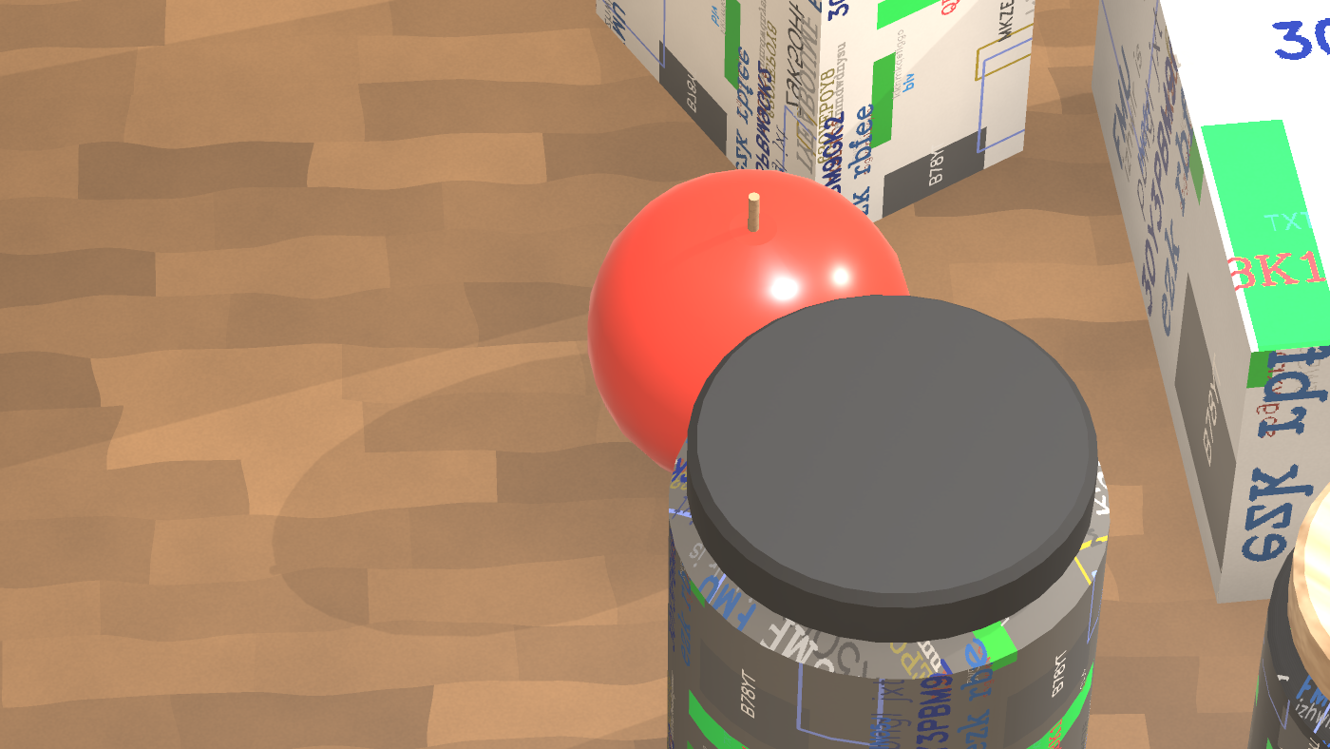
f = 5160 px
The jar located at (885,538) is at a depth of 1012 mm.
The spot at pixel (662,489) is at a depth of 1187 mm.
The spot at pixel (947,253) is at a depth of 1236 mm.
